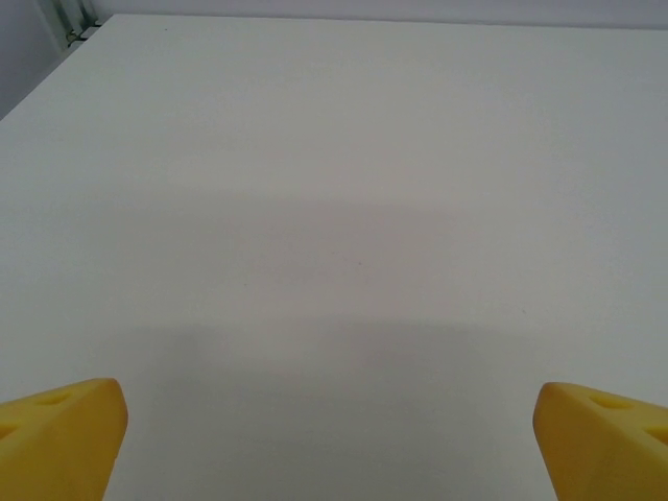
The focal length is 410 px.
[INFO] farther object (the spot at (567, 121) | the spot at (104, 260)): the spot at (567, 121)
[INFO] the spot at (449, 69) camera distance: 33 cm
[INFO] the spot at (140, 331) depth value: 18 cm
